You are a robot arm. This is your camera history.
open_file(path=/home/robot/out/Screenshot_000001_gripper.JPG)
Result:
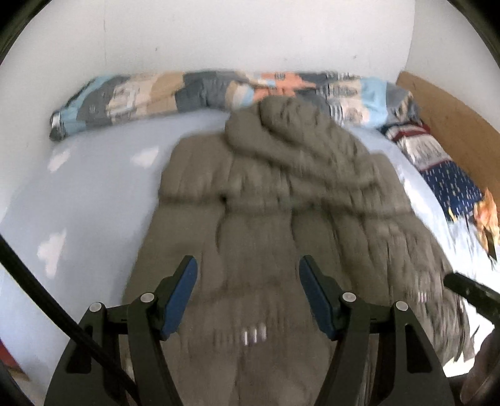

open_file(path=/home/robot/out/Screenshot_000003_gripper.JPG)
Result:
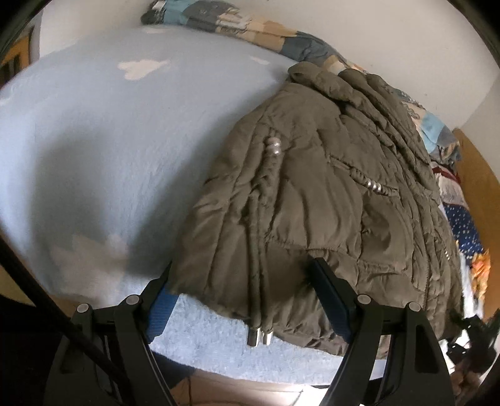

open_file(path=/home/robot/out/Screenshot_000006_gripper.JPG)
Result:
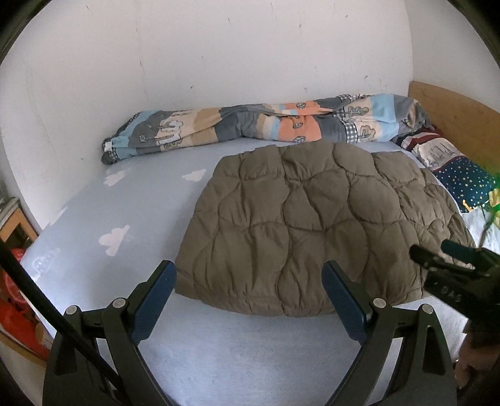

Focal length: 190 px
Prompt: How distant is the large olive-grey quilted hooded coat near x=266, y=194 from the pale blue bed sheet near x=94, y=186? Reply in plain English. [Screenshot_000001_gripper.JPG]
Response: The real-world distance between the pale blue bed sheet near x=94, y=186 and the large olive-grey quilted hooded coat near x=266, y=194 is approximately 374 mm.

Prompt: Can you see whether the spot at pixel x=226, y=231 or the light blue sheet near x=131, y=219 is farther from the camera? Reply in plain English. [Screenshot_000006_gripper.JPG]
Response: Of the spot at pixel x=226, y=231 and the light blue sheet near x=131, y=219, the one sitting further away is the light blue sheet near x=131, y=219.

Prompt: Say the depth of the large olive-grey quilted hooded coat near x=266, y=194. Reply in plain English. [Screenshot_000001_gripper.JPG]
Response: The photo places the large olive-grey quilted hooded coat near x=266, y=194 at a depth of 258 mm.

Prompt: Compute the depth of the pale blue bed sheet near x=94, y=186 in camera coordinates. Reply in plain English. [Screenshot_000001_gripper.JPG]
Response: The pale blue bed sheet near x=94, y=186 is at a depth of 325 mm.

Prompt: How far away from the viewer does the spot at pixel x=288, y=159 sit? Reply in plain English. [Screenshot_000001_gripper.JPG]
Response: From where the picture was taken, the spot at pixel x=288, y=159 is about 266 mm away.

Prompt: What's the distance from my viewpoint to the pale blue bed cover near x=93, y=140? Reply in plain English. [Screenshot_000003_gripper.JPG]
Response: Seen from the camera, the pale blue bed cover near x=93, y=140 lies at a depth of 129 mm.

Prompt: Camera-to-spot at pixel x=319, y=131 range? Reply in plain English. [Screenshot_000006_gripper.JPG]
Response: The spot at pixel x=319, y=131 is at a depth of 698 mm.

